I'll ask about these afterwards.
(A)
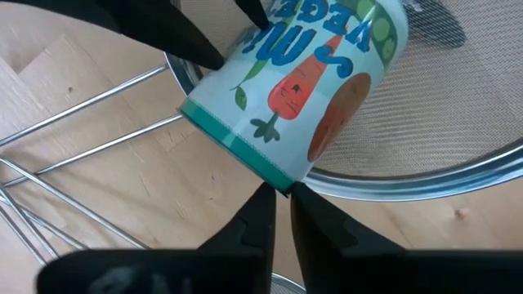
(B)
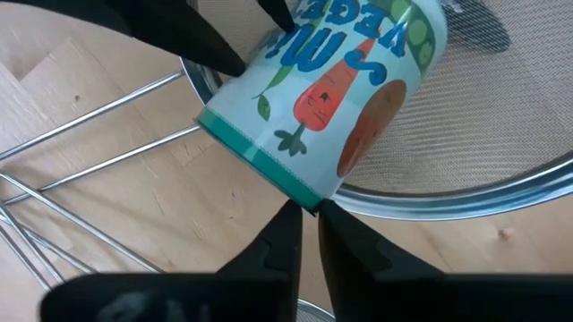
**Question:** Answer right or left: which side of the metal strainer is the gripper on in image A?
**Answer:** Left.

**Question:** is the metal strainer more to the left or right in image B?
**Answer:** Right.

